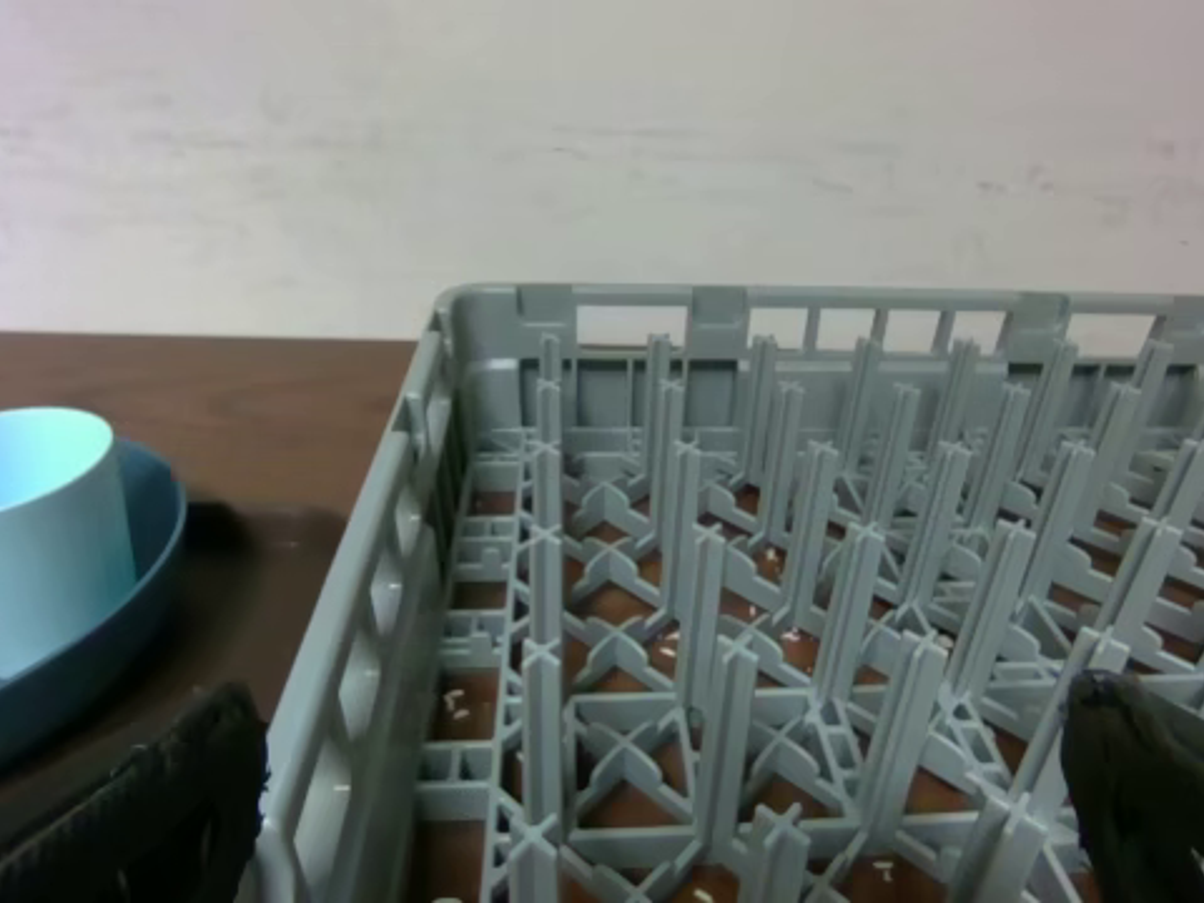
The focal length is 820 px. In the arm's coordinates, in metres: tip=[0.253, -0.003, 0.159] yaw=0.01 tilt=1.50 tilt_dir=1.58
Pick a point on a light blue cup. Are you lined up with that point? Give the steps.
Light blue cup: pixel (36, 528)
Going straight down, the gripper lands: below the image
Error right in the image ≈ -0.202 m
Error up in the image ≈ 0.155 m
Image right, in the arm's axes = (cos(yaw), sin(yaw)) = (cos(0.01), sin(0.01)) = (1.000, 0.010)
Image up, in the arm's axes = (-sin(yaw), cos(yaw)) = (-0.010, 1.000)
Move = error right × image right + error up × image up = -0.202 × (1.000, 0.010) + 0.155 × (-0.010, 1.000) = (-0.204, 0.153) m
New position = tip + move = (0.253, -0.003) + (-0.204, 0.153) = (0.049, 0.150) m
Length of the move = √((-0.204)² + 0.153²) = 0.255 m
Lined up (within 0.02 m)? 0.255 ≥ 0.02, so no
